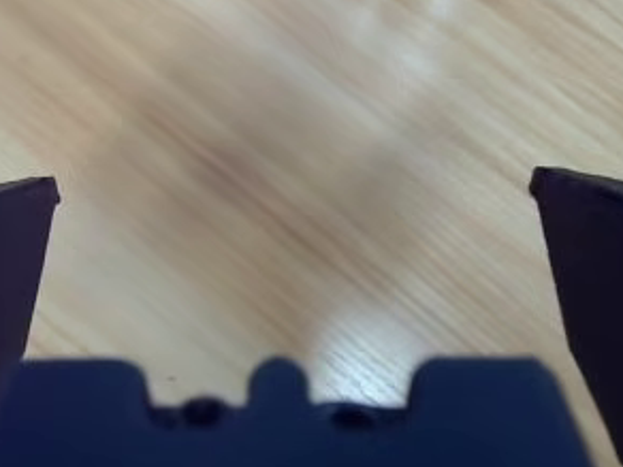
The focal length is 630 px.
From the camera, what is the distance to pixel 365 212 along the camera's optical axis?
225 millimetres

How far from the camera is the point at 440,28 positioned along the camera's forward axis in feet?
0.753

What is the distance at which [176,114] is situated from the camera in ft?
0.733

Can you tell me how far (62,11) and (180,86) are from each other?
51mm

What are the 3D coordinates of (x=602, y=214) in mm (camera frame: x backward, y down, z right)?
(-100, -3, 45)

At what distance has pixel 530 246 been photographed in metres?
0.228

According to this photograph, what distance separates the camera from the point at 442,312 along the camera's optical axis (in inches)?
8.86

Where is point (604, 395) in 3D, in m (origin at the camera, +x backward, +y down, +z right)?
(-0.098, 0.024, 0.044)

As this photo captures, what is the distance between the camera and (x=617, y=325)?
96mm

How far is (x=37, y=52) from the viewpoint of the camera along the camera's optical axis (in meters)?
0.222

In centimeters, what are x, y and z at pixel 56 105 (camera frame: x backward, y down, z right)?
(-22.1, -4.6, -9.1)

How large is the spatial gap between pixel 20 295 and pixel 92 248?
0.399ft

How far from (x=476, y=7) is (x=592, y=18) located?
0.042m

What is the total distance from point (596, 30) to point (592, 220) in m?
0.158

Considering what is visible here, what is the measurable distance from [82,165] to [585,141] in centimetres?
17.9

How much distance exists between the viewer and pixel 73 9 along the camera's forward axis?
0.223 meters

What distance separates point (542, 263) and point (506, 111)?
0.055 meters

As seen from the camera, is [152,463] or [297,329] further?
[297,329]

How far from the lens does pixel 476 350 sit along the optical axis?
0.738 feet

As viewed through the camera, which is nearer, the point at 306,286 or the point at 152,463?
the point at 152,463

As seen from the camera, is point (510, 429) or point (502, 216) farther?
point (502, 216)
